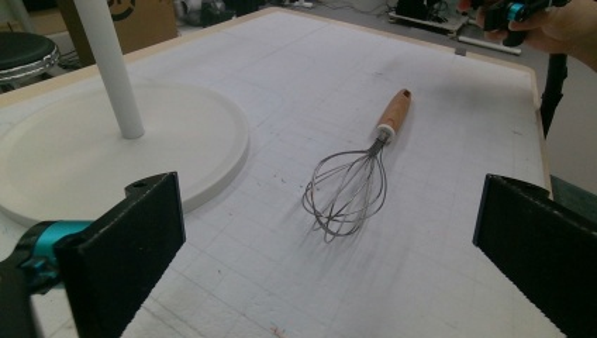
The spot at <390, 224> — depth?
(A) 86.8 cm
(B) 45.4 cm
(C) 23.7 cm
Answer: (C)
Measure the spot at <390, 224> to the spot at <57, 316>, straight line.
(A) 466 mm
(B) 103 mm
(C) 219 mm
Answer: (C)
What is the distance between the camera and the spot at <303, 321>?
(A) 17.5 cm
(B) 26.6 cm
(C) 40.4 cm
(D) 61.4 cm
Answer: (A)
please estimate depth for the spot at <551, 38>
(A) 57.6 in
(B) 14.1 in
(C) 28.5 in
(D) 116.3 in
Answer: (B)
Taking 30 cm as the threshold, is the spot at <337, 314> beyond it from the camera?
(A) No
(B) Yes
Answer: (A)
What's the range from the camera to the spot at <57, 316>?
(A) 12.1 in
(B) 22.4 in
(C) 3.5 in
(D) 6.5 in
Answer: (D)
